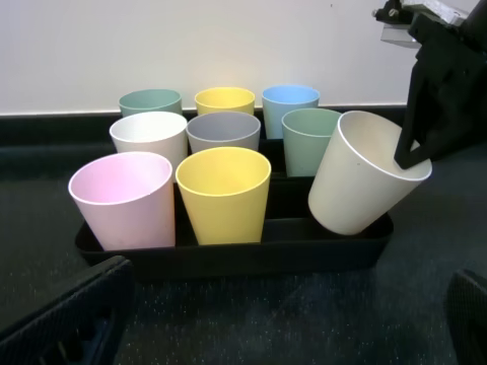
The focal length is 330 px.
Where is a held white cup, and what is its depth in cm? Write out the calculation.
Pixel: (362, 177)
Edges: (329, 141), (390, 209)
Span in pixels = sqrt((390 - 329)**2 + (209 - 141)**2) = 91 px
Physical span ~ 6.9 cm
Distance = focal length * physical span / span in pixels = 330 * 6.9 / 91 = 25.0 cm
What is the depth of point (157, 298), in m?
0.26
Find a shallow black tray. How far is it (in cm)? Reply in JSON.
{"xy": [271, 252], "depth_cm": 26.3}
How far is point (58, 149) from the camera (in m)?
0.47
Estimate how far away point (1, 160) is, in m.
0.45
